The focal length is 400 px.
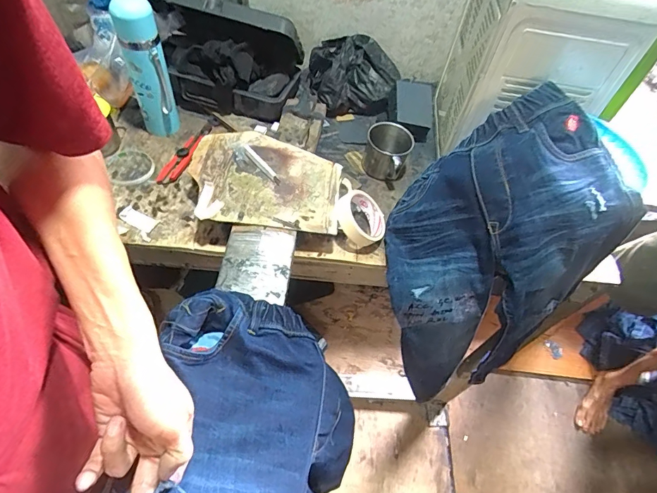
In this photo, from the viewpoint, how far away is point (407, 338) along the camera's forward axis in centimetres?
65.8

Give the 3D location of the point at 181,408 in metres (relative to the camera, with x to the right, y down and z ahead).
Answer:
(-0.130, 0.143, 0.355)

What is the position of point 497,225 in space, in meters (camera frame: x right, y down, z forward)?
(0.227, -0.029, 0.541)

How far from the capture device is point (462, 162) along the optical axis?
589mm

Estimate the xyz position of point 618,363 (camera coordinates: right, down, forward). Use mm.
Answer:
(1037, 417, 1438)

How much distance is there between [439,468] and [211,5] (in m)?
1.37

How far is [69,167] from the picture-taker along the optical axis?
1.142 feet

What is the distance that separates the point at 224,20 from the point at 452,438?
1.33m

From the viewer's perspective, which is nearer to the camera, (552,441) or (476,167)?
(476,167)

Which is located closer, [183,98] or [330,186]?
[330,186]

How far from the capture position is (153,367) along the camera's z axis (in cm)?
35.2

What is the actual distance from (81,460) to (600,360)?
1.68 m

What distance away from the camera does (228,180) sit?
2.108ft

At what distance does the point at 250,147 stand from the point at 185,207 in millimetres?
151

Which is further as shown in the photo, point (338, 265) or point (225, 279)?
point (338, 265)

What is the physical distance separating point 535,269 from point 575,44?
0.33 m

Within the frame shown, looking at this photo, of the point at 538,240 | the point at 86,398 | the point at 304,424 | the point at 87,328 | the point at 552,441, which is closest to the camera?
the point at 87,328

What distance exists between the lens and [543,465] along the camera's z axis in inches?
51.67

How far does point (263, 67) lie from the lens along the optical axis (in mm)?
773

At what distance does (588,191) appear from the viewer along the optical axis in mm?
500

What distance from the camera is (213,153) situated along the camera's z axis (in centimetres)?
67.2

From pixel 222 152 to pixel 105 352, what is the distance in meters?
0.41

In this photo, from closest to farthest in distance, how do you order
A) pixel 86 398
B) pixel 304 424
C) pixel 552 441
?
1. pixel 86 398
2. pixel 304 424
3. pixel 552 441
